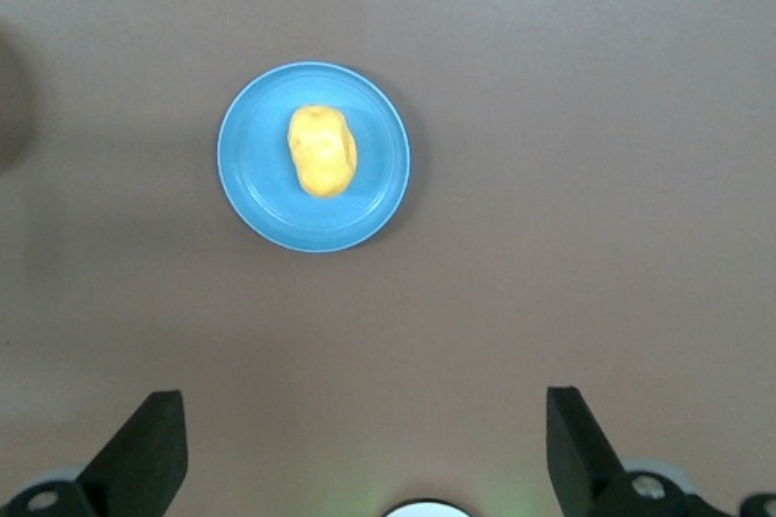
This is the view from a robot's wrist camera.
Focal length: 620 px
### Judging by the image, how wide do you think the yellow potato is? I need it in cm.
6.3

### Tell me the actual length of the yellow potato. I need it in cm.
9.2

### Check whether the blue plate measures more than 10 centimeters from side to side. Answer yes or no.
yes

